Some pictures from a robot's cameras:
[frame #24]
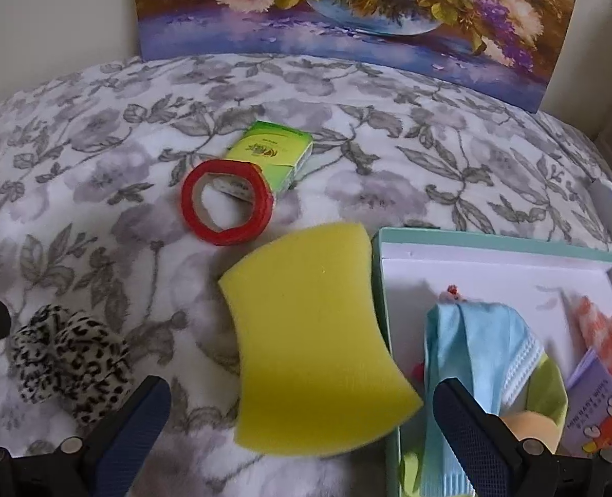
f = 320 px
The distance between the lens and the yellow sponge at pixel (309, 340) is 12.2cm.
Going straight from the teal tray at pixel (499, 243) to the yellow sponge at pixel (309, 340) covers 14.9cm.
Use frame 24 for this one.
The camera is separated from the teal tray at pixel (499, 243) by 18.4cm.
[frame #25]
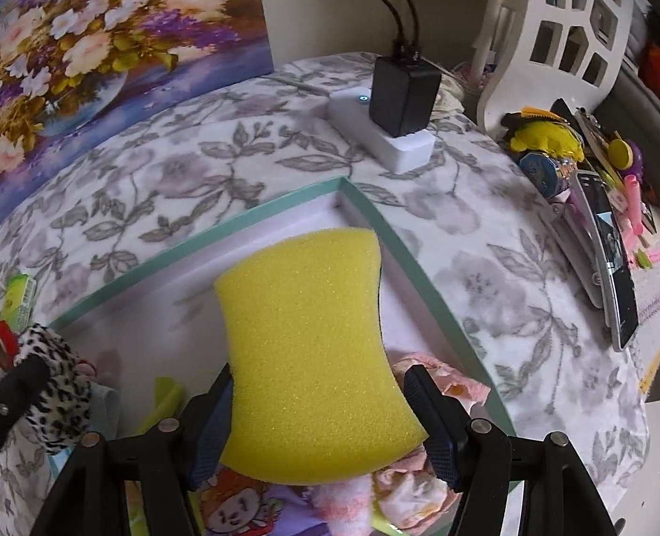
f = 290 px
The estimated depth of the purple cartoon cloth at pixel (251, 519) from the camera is 8.8cm.
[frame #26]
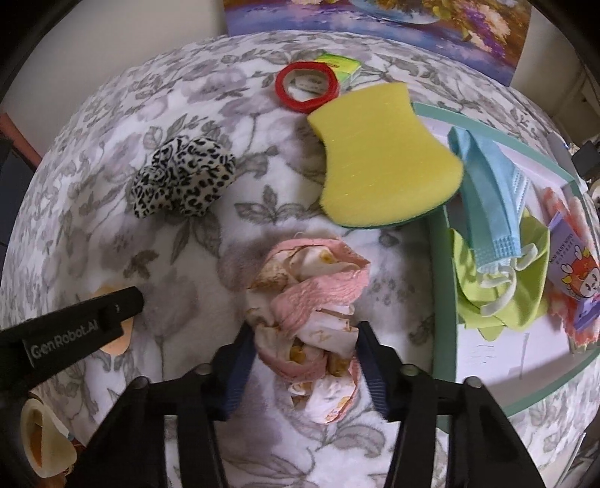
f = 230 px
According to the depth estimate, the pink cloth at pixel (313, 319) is 9.6cm from the camera.
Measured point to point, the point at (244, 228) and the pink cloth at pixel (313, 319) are 8.0cm apart.
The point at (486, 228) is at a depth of 9.7cm.
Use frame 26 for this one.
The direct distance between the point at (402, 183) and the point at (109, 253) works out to 22.2cm.
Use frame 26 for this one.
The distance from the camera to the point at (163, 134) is 18.0cm.
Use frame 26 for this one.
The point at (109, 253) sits 14.5cm from the camera.
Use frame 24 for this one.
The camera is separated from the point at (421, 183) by 24.2cm.
